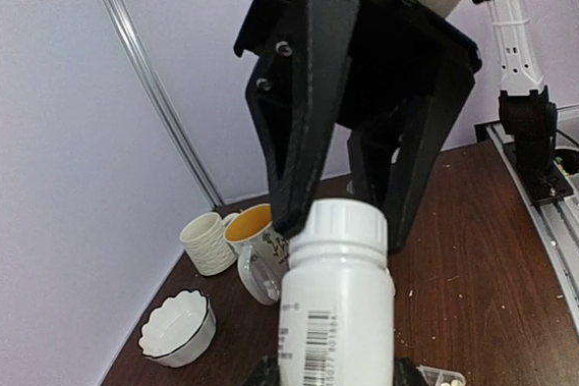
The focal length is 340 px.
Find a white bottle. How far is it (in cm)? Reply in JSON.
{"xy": [336, 327], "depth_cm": 7.9}
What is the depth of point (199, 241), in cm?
57.9
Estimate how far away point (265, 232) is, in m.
0.441
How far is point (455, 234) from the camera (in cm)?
47.1
